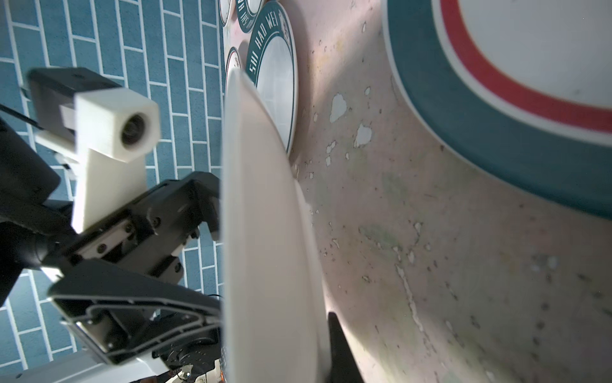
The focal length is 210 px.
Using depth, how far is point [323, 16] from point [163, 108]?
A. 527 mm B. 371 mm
A
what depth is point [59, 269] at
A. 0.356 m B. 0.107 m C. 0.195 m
B
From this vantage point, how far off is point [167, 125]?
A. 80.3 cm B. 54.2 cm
B
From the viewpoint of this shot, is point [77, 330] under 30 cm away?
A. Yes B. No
A
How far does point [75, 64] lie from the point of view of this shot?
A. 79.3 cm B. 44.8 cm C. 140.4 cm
B
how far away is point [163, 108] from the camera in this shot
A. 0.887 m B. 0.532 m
B
